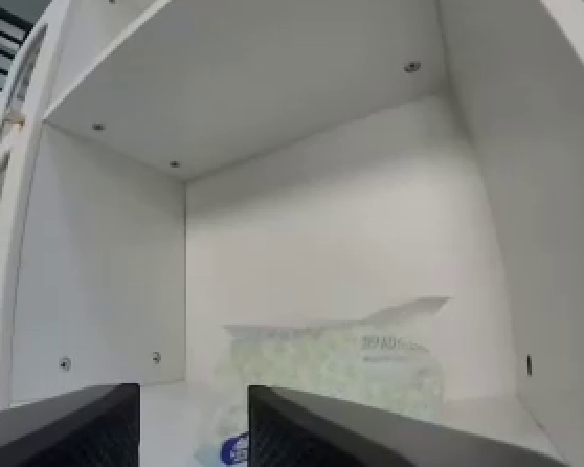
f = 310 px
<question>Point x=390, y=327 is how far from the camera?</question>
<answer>Approx. 0.160 m</answer>
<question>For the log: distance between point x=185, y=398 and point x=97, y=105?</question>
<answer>Approx. 0.334 m</answer>
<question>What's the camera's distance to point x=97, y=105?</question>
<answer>Approx. 0.270 m</answer>
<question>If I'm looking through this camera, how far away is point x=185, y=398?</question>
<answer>Approx. 0.310 m</answer>
